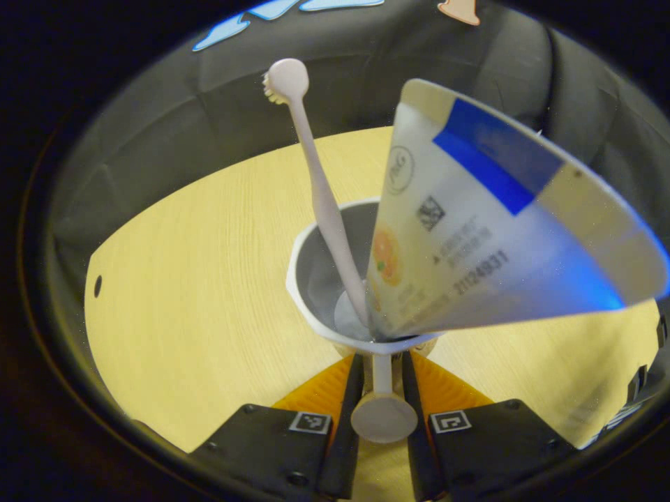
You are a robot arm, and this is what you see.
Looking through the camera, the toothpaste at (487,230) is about 3.5 centimetres away.
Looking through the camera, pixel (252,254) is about 25.6 centimetres away.
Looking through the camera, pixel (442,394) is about 7.2 centimetres away.
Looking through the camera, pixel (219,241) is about 28.0 centimetres away.
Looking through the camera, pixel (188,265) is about 26.7 centimetres away.
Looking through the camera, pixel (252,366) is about 17.9 centimetres away.
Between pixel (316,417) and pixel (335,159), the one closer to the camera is pixel (316,417).
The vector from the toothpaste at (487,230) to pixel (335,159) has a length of 34.8 centimetres.
